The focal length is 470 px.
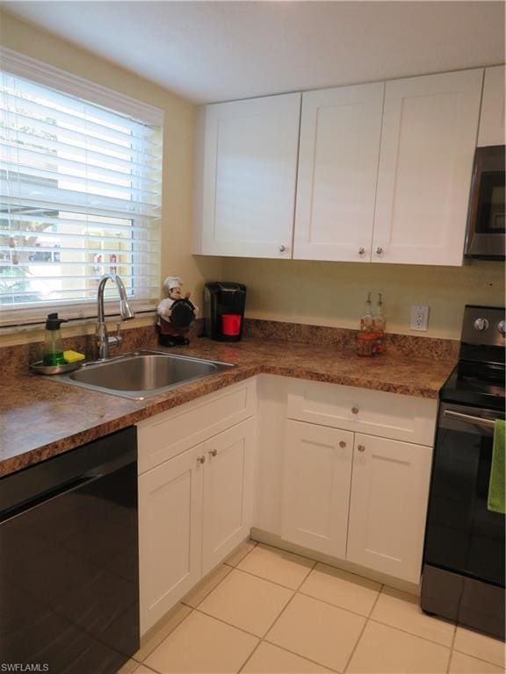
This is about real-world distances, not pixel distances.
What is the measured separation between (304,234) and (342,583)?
154 cm

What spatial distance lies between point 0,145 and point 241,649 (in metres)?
1.92

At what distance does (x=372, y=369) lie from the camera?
2.00 meters

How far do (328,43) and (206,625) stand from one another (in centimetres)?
213

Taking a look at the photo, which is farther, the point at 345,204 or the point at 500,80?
the point at 345,204

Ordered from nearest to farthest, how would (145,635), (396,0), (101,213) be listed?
1. (396,0)
2. (145,635)
3. (101,213)

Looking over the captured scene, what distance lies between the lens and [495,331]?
204 cm

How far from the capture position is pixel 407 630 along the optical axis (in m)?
1.74

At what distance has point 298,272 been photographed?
8.37ft

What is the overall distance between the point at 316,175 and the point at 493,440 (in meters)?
1.32

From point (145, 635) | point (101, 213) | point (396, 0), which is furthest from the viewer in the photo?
point (101, 213)

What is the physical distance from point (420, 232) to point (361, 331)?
56 cm

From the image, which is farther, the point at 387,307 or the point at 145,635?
the point at 387,307

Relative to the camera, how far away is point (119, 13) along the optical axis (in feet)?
4.88

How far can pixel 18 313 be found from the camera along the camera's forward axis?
5.60 feet

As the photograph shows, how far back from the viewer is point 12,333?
1699 mm

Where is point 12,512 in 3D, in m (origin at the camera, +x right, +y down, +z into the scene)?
(-0.55, 0.40, 1.07)

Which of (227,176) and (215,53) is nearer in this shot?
(215,53)

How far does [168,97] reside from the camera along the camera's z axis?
87.6 inches

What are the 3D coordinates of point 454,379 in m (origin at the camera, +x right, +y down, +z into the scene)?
(0.80, 0.17, 1.87)

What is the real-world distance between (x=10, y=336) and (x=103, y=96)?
1.03 meters

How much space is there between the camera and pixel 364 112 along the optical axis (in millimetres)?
1997

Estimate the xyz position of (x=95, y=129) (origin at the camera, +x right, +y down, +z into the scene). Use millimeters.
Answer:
(-646, -852, 1926)
